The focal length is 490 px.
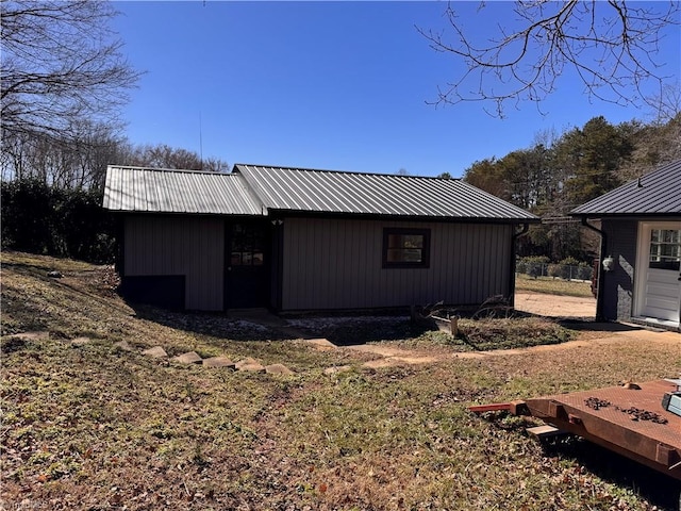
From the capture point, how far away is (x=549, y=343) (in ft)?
29.3

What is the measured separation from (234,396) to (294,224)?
19.4 feet

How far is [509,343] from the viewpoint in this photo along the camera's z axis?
339 inches

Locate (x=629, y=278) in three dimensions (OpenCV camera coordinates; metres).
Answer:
(6.38, 0.50, 10.82)

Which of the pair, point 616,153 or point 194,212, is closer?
point 194,212

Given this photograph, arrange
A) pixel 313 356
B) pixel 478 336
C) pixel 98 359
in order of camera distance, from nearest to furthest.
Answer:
pixel 98 359, pixel 313 356, pixel 478 336

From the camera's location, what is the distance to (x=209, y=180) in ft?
41.7

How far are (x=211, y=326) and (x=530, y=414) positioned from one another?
21.1 feet

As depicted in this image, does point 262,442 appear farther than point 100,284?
No

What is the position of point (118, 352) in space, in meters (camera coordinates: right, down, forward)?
(-2.60, 1.14, 5.75)

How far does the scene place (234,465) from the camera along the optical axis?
11.5 ft

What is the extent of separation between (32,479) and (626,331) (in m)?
10.6

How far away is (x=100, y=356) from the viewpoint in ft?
17.8

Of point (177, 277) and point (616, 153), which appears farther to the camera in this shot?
point (616, 153)

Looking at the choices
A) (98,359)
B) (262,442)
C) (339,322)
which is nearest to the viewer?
(262,442)

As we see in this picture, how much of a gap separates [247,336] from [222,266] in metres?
2.86

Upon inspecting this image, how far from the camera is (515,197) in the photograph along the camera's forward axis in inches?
1416

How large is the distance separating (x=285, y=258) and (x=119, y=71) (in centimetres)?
747

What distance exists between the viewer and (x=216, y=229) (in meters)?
10.8

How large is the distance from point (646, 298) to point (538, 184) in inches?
1027

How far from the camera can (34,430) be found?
3.52 metres

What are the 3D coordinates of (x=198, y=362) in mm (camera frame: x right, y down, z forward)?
(-1803, 1357, 6223)

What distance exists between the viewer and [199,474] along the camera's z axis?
10.9ft
